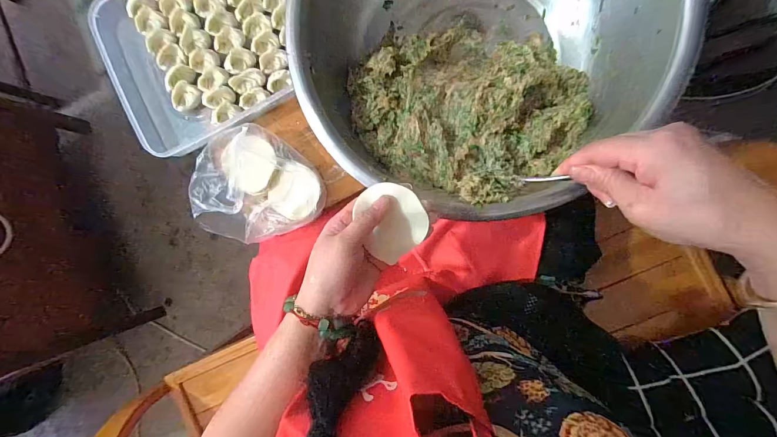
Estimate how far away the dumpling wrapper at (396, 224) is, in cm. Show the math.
Edges: (368, 187), (411, 251)
Physical span: about 7.5 cm
Span in the image = sqrt((411 - 368)^2 + (251 - 187)^2) = 77 px
Focal length: about 340 px
Depth = focal length * physical span / span in the image = 340 * 7.5 / 77 = 33.1 cm
